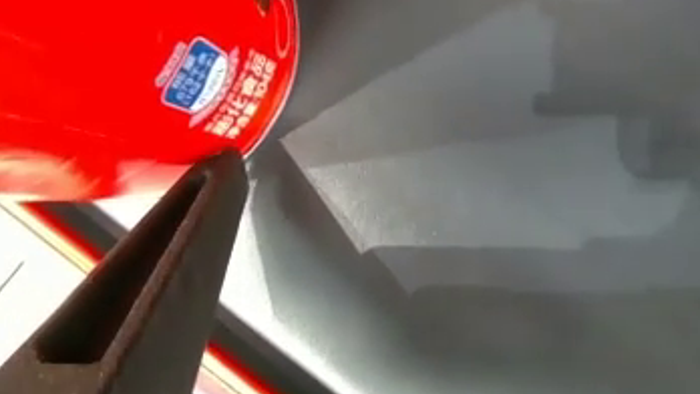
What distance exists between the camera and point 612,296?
0.417 ft

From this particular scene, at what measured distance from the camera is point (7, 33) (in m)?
0.075

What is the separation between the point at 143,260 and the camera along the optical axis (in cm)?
9.8

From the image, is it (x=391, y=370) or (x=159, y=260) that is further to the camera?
(x=391, y=370)

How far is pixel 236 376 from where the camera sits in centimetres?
14.2

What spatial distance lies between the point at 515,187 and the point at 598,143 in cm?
1.9

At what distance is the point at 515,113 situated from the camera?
0.131 meters

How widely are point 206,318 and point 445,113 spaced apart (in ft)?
0.200

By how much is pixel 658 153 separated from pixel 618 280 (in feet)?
0.090

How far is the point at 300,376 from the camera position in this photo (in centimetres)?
14.1

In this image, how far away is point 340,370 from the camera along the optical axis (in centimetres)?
13.9

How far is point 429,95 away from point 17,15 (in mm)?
78

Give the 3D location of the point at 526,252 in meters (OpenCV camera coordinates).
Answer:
(0.036, 0.011, 0.130)

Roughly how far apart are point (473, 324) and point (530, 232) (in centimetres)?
2.2

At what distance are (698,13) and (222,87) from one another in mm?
95

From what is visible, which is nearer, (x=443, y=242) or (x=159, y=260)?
(x=159, y=260)

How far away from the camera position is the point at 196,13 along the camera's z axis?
10.0 centimetres

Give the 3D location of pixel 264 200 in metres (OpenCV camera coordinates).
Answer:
(-0.017, 0.001, 0.143)

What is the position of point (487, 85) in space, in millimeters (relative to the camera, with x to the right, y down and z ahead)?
(28, -23, 132)

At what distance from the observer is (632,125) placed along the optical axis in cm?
12.7
